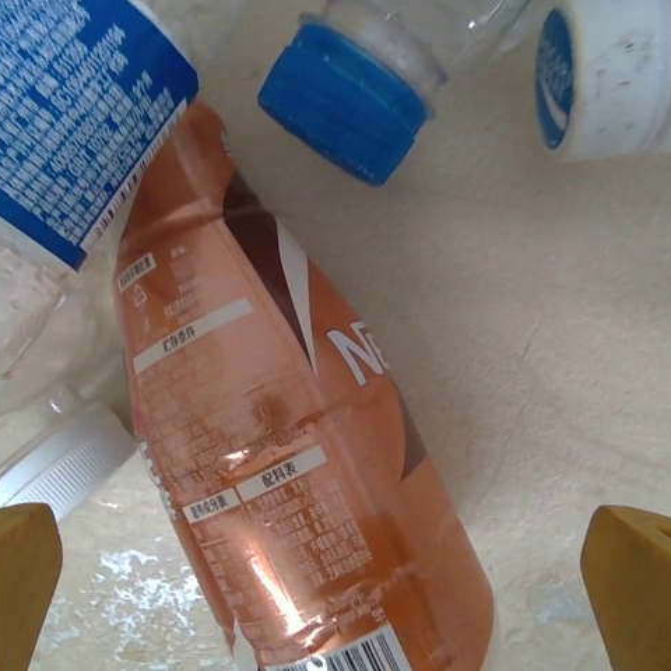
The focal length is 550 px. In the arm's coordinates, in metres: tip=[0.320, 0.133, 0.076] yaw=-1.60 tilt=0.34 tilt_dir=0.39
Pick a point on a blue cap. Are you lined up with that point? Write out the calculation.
Blue cap: pixel (347, 98)
Spot straight below the gripper: (324, 518)
Error right in the image ≈ 0.003 m
Error up in the image ≈ 0.074 m
Image right, in the arm's axes = (cos(yaw), sin(yaw)) = (cos(-1.60), sin(-1.60)) = (-0.029, -1.000)
Image up, in the arm's axes = (-sin(yaw), cos(yaw)) = (1.000, -0.029)
Move = error right · image right + error up · image up = 0.003 · (-0.029, -1.000) + 0.074 · (1.000, -0.029) = (0.074, -0.005) m
Goal = tip + move = (0.320, 0.133) + (0.074, -0.005) = (0.394, 0.128) m
Distance to move = √(0.074² + (-0.005)²) = 0.074 m
Lined up (within 0.02 m)? 0.074 ≥ 0.02, so no
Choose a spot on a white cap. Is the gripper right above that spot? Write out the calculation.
White cap: pixel (55, 474)
Spot straight below the gripper: (324, 518)
Error right in the image ≈ -0.068 m
Error up in the image ≈ -0.006 m (as if seen from straight overhead; perspective puts the point's pixel above the landing spot)
Image right, in the arm's axes = (cos(yaw), sin(yaw)) = (cos(-1.60), sin(-1.60)) = (-0.029, -1.000)
Image up, in the arm's axes = (-sin(yaw), cos(yaw)) = (1.000, -0.029)
Move = error right · image right + error up · image up = -0.068 · (-0.029, -1.000) + (-0.006) · (1.000, -0.029) = (-0.004, 0.068) m
Goal = tip + move = (0.320, 0.133) + (-0.004, 0.068) = (0.316, 0.201) m
Distance to move = √((-0.004)² + 0.068²) = 0.068 m
Lined up (within 0.02 m)? 0.068 ≥ 0.02, so no
